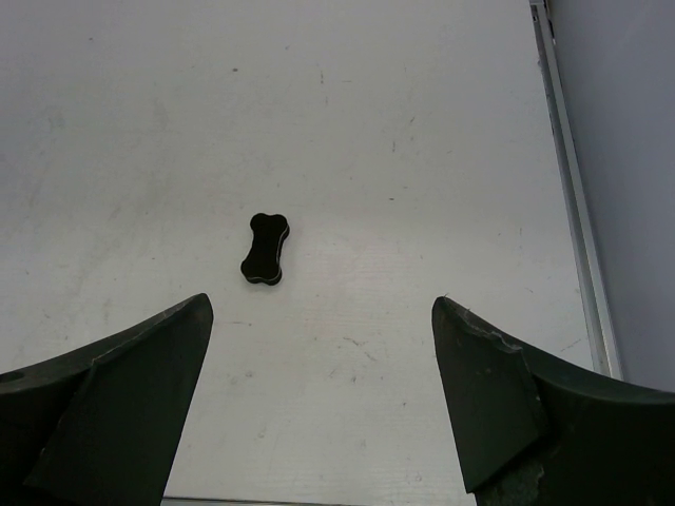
lens-to-pixel x=278, y=129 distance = 49.2 centimetres
est. distance pixel x=300, y=472 to pixel x=354, y=96 = 41.9 centimetres
closer one (pixel x=254, y=124, pixel x=300, y=472) = pixel x=300, y=472
camera-to-pixel x=275, y=28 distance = 54.6 centimetres
